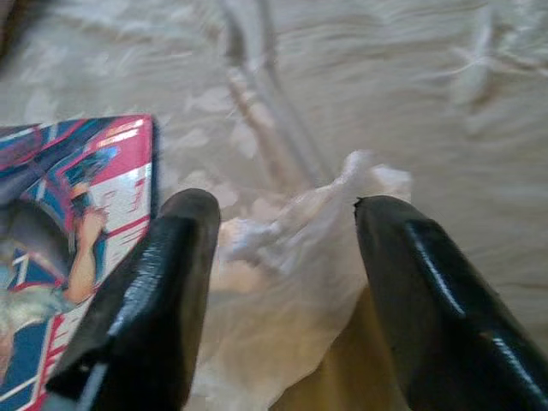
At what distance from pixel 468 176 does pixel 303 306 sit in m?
0.168

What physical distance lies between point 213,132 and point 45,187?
0.124m

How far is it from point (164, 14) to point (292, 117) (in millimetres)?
201

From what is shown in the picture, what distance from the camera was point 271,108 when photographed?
0.289 metres

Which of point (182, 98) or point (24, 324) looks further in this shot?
point (182, 98)

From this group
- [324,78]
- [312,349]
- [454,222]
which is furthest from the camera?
[324,78]

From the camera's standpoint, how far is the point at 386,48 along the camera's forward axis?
0.345m

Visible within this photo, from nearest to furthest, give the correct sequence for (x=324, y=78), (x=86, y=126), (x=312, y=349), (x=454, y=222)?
1. (x=312, y=349)
2. (x=454, y=222)
3. (x=86, y=126)
4. (x=324, y=78)

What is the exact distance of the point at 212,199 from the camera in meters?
0.101

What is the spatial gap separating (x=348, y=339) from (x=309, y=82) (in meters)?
0.223

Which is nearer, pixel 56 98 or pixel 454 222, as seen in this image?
pixel 454 222

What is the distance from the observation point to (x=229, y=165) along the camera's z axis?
25.8 cm

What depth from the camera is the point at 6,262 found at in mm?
203

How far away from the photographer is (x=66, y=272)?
20.2cm

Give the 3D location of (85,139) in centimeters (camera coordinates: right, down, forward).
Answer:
(-14.4, -5.0, 26.1)

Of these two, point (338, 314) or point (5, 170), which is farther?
point (5, 170)

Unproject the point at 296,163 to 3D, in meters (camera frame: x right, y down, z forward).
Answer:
(0.016, -0.031, 0.257)

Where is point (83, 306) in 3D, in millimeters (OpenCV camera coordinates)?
(-106, 57, 191)

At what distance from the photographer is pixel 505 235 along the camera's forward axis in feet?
0.752

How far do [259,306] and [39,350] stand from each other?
0.115 m

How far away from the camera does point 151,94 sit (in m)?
0.299

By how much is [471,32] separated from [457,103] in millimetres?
121

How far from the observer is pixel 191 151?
0.868 ft
